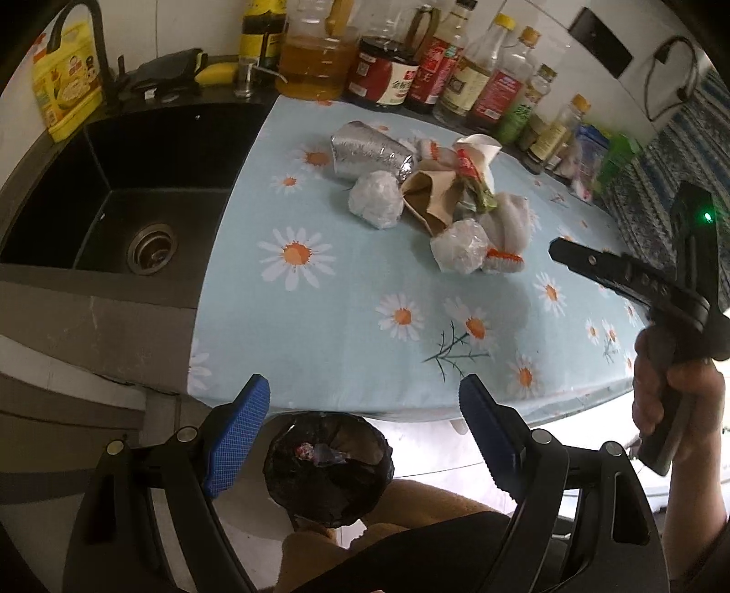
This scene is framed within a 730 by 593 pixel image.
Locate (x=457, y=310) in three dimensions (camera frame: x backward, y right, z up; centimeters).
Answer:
(-25.2, 8.4, -0.5)

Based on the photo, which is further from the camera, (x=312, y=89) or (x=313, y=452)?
(x=313, y=452)

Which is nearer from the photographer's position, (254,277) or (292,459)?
(254,277)

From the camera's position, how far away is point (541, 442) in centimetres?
6.6

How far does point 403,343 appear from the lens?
22.4 centimetres

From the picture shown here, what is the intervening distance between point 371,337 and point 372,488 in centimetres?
44.9

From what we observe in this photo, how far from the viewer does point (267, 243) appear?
22.7 cm

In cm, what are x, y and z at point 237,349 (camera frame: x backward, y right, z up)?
(-18.7, -9.3, -3.2)

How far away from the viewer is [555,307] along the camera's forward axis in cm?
29.8

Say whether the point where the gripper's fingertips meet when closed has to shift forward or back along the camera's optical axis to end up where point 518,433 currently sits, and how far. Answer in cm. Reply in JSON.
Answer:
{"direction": "back", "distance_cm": 5.8}

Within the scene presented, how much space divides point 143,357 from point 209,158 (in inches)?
15.05

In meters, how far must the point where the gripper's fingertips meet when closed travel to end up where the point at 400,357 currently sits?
0.093

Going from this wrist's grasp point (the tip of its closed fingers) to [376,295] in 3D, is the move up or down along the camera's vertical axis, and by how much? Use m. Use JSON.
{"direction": "up", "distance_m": 0.043}

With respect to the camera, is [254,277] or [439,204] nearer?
[254,277]

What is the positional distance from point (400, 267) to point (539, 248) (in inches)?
9.02

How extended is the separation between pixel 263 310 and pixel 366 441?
17.93 inches

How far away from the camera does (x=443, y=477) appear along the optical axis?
99.6 centimetres

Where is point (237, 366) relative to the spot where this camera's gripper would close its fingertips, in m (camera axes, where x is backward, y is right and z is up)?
(-0.052, -0.092, -0.009)

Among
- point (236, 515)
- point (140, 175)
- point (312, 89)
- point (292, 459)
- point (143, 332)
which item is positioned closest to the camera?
point (143, 332)

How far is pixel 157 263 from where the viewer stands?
1.276 ft

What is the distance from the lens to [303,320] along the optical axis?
0.210 meters

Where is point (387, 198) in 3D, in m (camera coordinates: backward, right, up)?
(-0.223, 0.017, 0.089)

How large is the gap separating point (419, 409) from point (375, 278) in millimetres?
115

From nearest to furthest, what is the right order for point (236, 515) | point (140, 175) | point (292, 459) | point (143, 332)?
point (143, 332)
point (140, 175)
point (292, 459)
point (236, 515)

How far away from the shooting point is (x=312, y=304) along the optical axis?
0.217 meters

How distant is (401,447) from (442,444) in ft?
0.630

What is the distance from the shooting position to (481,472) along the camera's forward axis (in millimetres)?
1037
